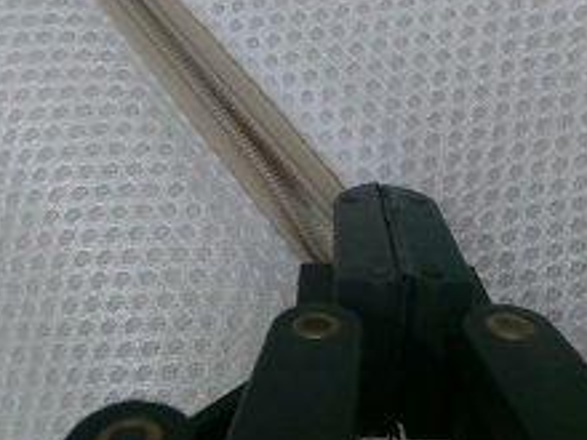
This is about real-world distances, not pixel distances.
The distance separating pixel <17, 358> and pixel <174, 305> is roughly 42 millimetres.
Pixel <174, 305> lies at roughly 96 millimetres from the camera.
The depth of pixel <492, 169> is 96 millimetres.
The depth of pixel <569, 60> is 111 millimetres.
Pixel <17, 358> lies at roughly 117 millimetres from the camera.
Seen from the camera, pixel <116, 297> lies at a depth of 97 millimetres.
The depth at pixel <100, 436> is 57 millimetres.
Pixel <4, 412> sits 116 millimetres from the camera.
